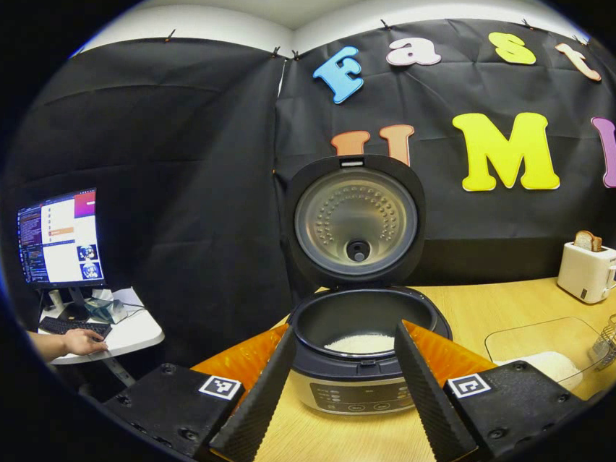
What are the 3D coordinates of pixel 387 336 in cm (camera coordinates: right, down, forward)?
(13.0, 20.8, 33.8)

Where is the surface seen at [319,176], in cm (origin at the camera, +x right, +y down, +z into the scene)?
(1.5, -8.3, 30.4)

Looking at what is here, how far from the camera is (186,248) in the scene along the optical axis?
76.9 centimetres

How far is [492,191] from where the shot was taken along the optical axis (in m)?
0.497

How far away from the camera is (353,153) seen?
0.752m

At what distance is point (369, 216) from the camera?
1.080 ft

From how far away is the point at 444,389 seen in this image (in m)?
0.055

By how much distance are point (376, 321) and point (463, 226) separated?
44.8 centimetres

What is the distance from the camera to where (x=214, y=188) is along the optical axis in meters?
0.809

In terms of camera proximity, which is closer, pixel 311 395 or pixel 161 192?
pixel 311 395

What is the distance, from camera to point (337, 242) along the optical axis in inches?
13.97

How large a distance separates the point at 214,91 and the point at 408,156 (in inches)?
33.08

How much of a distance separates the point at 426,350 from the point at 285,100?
109.8 cm

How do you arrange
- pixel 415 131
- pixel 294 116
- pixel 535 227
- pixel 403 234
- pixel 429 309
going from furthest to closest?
pixel 294 116 → pixel 415 131 → pixel 535 227 → pixel 403 234 → pixel 429 309

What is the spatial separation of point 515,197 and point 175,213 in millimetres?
1120

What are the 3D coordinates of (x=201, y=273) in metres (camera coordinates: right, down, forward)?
(-0.412, 0.179, 0.795)

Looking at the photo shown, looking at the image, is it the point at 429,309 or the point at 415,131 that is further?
the point at 415,131

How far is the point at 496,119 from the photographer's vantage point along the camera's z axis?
43.9cm

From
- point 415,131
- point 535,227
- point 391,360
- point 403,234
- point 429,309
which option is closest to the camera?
point 391,360

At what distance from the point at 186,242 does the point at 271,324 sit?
0.521m

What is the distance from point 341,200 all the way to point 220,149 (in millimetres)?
701

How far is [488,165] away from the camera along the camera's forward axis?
1.616 feet
